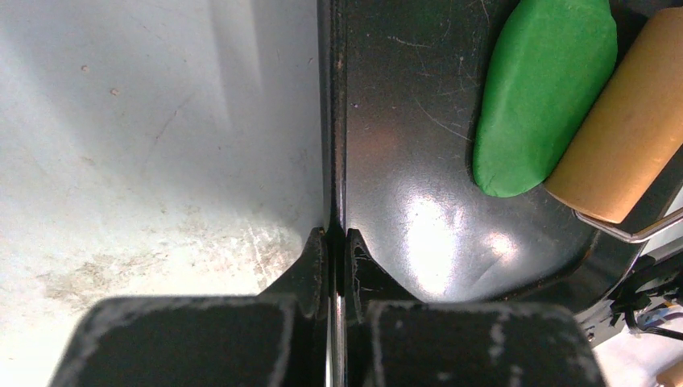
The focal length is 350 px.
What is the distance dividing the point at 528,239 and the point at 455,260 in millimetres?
60

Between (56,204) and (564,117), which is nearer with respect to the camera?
(56,204)

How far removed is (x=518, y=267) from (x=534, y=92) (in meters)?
0.13

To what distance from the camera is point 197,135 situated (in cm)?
11.1

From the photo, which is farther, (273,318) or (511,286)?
(511,286)

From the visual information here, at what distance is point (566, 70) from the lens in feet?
0.51

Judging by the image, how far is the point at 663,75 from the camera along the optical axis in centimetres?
15.0

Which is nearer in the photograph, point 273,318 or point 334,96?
point 273,318

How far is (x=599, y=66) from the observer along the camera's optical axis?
161 mm

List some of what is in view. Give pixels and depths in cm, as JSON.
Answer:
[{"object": "tan wooden roller", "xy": [624, 141], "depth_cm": 16.0}, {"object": "black tray", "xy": [411, 161], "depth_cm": 15.1}, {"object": "dough", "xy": [541, 93], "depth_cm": 15.5}]

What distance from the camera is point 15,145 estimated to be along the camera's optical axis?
0.308ft

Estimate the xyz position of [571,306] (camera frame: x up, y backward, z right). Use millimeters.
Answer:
(-88, -269, 178)

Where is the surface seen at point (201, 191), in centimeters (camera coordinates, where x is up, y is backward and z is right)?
(0.1, -12.1, -5.0)

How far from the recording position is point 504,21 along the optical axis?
137 mm

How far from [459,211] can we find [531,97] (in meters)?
0.06

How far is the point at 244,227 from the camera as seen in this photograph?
0.14m

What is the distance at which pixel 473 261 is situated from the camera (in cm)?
21.1

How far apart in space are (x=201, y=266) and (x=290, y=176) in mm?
51
